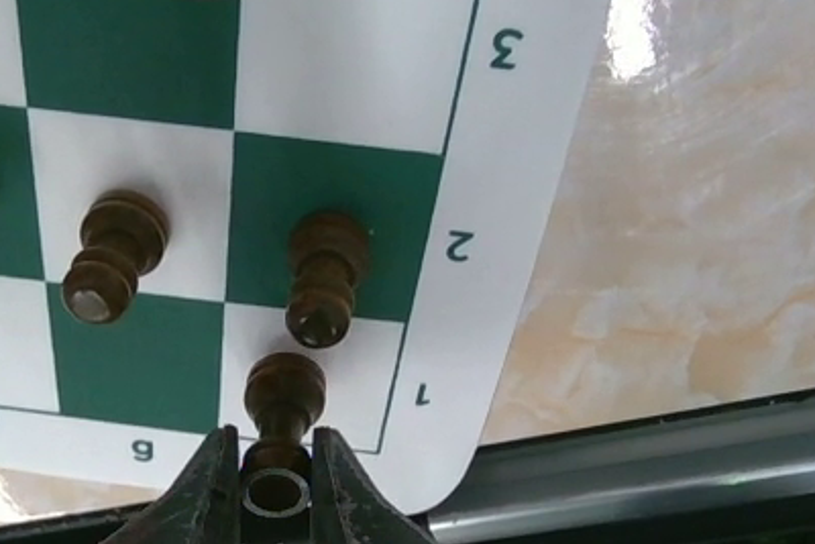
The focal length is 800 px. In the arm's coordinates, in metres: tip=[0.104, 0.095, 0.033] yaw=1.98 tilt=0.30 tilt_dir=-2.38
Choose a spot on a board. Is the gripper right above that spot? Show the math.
Board: pixel (392, 78)
Where the gripper would land: (279, 442)
Offset right in the image ≈ 0.016 m
Offset up in the image ≈ 0.062 m
Image right, in the arm's axes = (cos(yaw), sin(yaw)) = (cos(1.98), sin(1.98)) = (-0.398, 0.917)
Image up, in the arm's axes = (-sin(yaw), cos(yaw)) = (-0.917, -0.398)
Move = offset right · image right + offset up · image up = 0.016 · (-0.398, 0.917) + 0.062 · (-0.917, -0.398) = (-0.063, -0.010) m
Target = tip + move = (0.104, 0.095) + (-0.063, -0.010) = (0.041, 0.085) m
Length of the move = √((-0.063)² + (-0.010)²) = 0.064 m
Lined up (within 0.02 m)? 0.064 ≥ 0.02, so no
